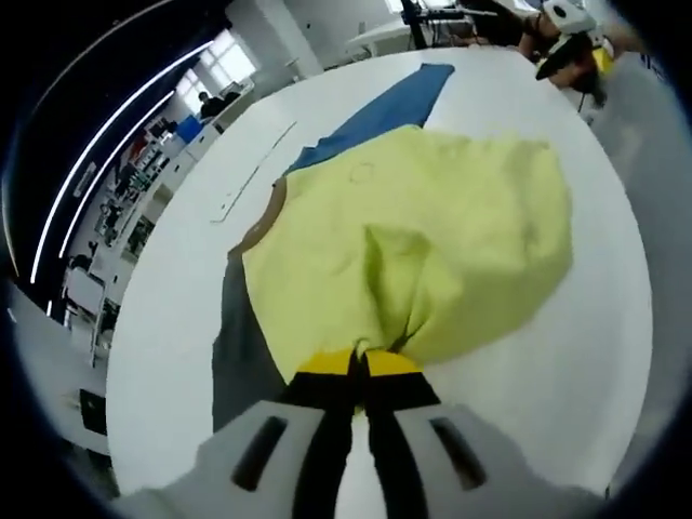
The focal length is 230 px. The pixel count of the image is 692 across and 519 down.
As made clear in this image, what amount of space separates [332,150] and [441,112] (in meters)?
0.166

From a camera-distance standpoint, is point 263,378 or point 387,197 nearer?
point 263,378

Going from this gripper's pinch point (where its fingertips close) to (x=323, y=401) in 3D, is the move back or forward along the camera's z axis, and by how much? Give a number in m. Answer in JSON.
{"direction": "back", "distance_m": 0.059}

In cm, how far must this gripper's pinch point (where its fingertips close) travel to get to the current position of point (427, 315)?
4.8

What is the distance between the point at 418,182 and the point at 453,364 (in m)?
0.154

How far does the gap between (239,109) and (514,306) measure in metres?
3.066

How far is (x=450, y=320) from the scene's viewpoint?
0.414ft

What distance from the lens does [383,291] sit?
0.486 ft

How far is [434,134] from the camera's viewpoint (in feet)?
0.705

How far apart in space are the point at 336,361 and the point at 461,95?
15.50 inches

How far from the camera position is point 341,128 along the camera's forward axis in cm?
32.6

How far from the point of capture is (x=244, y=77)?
346.2cm

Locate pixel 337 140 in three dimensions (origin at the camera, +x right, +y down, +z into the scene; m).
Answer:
(-0.027, -0.164, 0.300)

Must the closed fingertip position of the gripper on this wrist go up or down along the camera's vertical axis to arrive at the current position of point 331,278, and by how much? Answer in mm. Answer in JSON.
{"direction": "up", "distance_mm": 31}

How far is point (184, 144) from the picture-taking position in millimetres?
1731

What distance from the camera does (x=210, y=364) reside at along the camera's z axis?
19.9 cm

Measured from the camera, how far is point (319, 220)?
0.723ft

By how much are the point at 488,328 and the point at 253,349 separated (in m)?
0.189

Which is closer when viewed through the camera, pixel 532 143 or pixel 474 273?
pixel 474 273

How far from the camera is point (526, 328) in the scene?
0.118 meters

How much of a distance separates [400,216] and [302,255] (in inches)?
3.71

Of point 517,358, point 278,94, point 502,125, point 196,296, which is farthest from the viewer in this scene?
point 278,94

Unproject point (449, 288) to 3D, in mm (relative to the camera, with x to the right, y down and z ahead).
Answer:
(54, 20, 125)

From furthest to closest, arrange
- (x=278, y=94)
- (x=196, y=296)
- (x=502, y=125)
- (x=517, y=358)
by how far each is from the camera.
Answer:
(x=278, y=94) → (x=196, y=296) → (x=502, y=125) → (x=517, y=358)

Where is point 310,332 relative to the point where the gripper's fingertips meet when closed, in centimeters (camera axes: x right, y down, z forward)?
(-3.2, 0.9, 3.9)

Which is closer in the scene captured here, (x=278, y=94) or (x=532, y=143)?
(x=532, y=143)

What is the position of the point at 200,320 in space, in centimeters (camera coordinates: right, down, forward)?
(-20.5, 8.8, 23.9)
